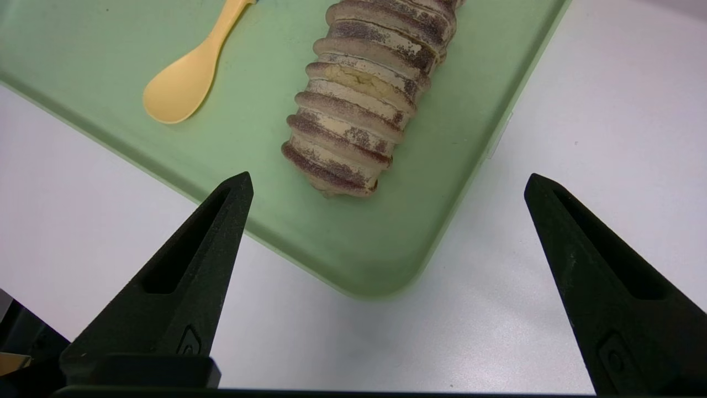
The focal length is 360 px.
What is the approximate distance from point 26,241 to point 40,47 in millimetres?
149

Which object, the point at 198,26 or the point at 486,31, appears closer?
the point at 486,31

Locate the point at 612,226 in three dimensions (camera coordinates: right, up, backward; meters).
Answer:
(0.142, -0.014, -0.197)

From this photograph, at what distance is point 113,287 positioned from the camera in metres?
0.25

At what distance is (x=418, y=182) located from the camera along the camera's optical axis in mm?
216

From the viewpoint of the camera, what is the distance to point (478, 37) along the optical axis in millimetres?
213

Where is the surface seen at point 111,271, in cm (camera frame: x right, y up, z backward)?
(-17.6, -5.0, -25.4)

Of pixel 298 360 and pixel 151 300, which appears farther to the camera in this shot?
pixel 298 360

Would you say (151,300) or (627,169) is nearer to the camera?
(151,300)

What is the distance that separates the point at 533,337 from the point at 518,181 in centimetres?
8.9

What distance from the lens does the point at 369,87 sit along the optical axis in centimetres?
18.8

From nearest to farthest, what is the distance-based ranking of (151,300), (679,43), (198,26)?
(151,300) < (679,43) < (198,26)

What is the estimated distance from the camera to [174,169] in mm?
247

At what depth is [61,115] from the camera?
26.8 cm

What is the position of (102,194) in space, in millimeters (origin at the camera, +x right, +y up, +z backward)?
(-185, 5, -259)

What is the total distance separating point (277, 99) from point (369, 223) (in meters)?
0.10

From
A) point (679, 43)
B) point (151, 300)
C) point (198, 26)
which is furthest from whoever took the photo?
point (198, 26)

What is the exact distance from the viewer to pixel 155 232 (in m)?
0.25

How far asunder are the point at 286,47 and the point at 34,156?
8.45 inches

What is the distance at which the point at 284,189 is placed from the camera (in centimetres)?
23.1

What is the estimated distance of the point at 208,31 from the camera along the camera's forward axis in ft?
0.81

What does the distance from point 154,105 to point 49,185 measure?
4.36 inches

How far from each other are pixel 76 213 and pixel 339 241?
201 millimetres
